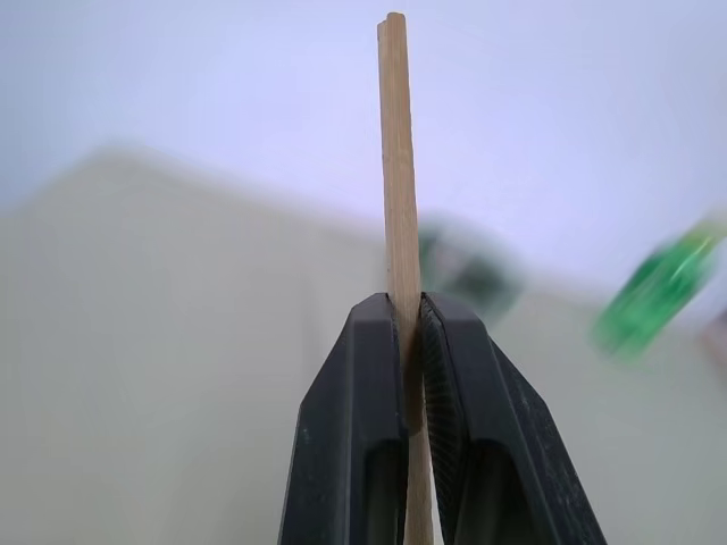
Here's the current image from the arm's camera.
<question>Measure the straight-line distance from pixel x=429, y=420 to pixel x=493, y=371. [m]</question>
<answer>0.017 meters</answer>
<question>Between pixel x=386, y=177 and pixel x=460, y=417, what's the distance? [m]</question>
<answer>0.056 meters</answer>
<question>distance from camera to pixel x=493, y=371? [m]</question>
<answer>0.067 meters</answer>
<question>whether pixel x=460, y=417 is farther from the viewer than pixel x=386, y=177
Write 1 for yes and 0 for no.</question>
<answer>0</answer>
